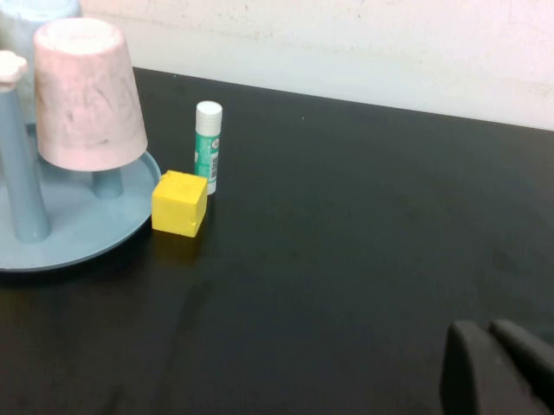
What distance separates point (x=481, y=42) from the camera, in centimetres?

approximately 53 cm

What depth would a depth sensor at the camera report for the stand at (x=79, y=234), in centimetres?

approximately 36 cm

Work out which of point (x=437, y=178) and point (x=80, y=379) is closer to the camera.

point (x=80, y=379)

Which has the larger depth value, point (x=289, y=380) or point (x=345, y=211)?

point (x=345, y=211)

How far is the stand at (x=79, y=234) to point (x=80, y=379), in centimetres?

approximately 11 cm

Give me the depth of point (x=273, y=378). (in centimetres)

approximately 31 cm

